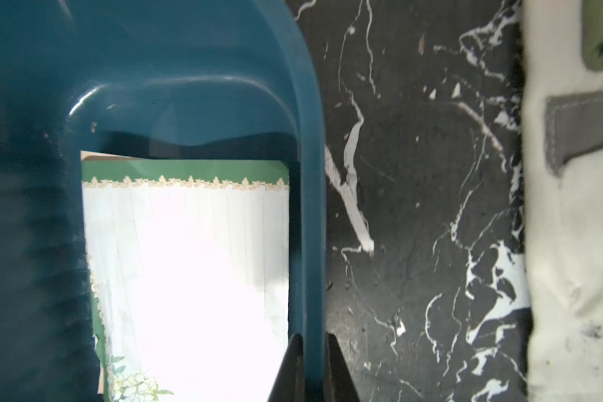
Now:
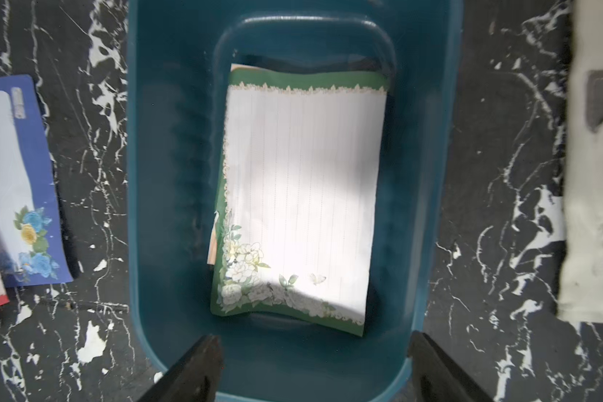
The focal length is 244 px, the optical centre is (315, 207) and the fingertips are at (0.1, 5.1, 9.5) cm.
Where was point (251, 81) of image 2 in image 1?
[107, 175]
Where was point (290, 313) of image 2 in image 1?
out of view
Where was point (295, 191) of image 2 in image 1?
[185, 305]
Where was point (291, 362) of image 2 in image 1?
out of view
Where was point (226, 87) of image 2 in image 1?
[80, 181]
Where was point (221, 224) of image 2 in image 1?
[102, 349]
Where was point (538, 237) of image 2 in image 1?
[498, 305]
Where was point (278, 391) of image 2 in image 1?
out of view
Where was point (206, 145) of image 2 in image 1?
[68, 251]
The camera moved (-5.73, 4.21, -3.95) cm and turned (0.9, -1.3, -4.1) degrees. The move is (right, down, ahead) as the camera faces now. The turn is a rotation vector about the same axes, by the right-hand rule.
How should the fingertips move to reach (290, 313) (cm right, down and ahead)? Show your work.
In image 1: out of view, so can't triangulate
Estimated depth ≈ 19.1 cm
Right of the camera ≈ -1.9 cm
Down from the camera ≈ 7.7 cm
Offset = (right, down, depth) - fingertips = (-1.9, 7.7, 19.1) - (0.1, 5.1, 9.5) = (-2.0, 2.6, 9.6) cm
If I closed now, would that point be between the fingertips? no
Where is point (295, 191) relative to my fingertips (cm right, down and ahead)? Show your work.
In image 1: (185, 305)
Lens distortion: small
With the camera's turn undone = (185, 305) rotated by (-0.9, 1.3, 4.1) degrees = (185, 299)
Disparity in x = 185 - 295 = -110 px
Pixels from centre = 185 - 315 = -130 px
Depth = (focal length * move right - pixels from centre * move ahead) / disparity = (244 * (-5.73) - (-130) * (-3.95)) / (-110) = (-1398.12 - 513.5) / (-110) = -1911.62 / (-110) = 17.4 cm
Right of the camera = (x - centre x) * depth / focal length = (295 - 315) * 17.4 / 244 = -1.4 cm
Down from the camera = (y - centre y) * depth / focal length = (191 - 207) * 17.4 / 244 = -1.1 cm
Offset = (right, down, depth) - fingertips = (-1.4, -1.1, 17.4) - (0.1, 5.1, 9.5) = (-1.5, -6.2, 7.9) cm
If I closed now, would that point be between the fingertips? no
